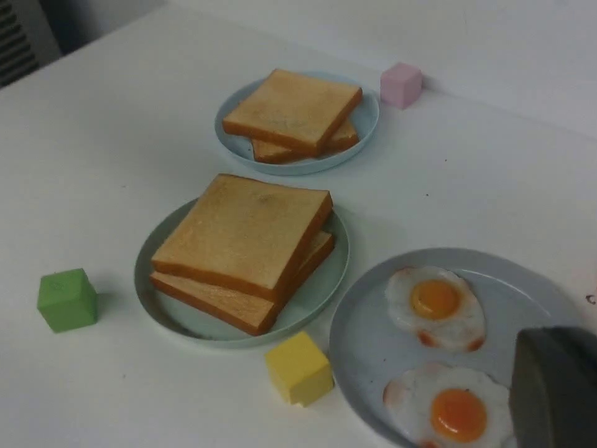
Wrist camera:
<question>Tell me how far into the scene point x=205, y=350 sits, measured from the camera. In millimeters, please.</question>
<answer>449</answer>
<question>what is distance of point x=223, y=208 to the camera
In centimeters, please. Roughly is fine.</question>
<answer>50</answer>
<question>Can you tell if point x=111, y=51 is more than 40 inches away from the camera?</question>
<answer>no</answer>
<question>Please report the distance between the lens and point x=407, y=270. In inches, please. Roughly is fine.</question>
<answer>18</answer>
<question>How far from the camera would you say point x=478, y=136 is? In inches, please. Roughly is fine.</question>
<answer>24</answer>
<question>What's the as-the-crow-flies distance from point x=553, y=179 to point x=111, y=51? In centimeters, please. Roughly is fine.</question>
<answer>64</answer>
